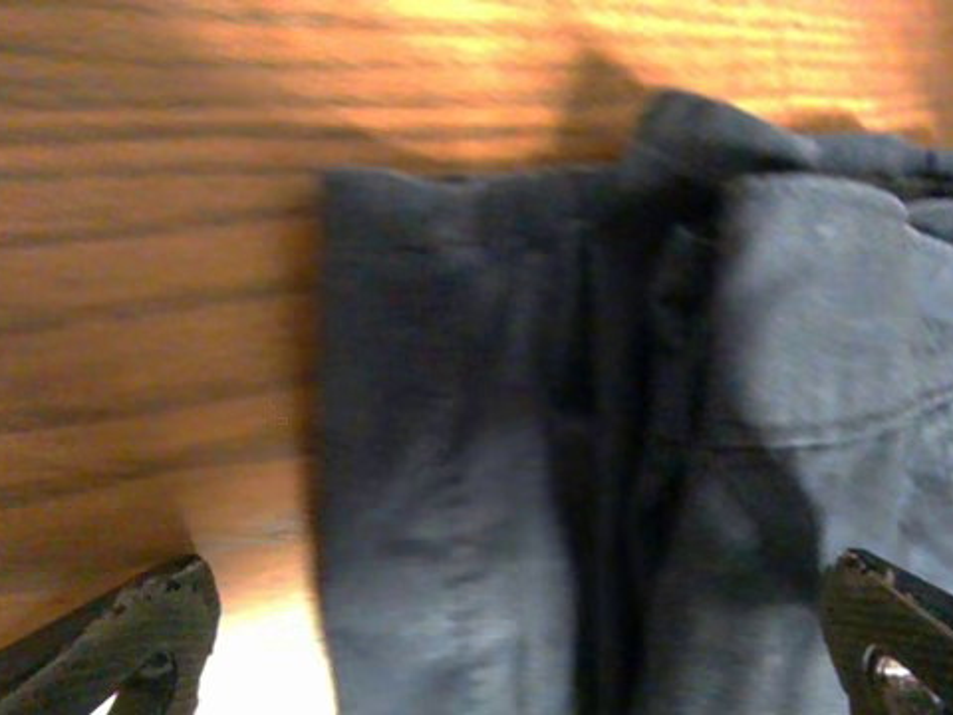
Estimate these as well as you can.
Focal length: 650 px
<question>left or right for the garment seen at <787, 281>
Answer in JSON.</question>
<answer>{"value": "right"}</answer>
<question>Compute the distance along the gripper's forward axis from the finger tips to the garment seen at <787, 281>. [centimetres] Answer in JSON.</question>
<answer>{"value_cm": 4.6}</answer>
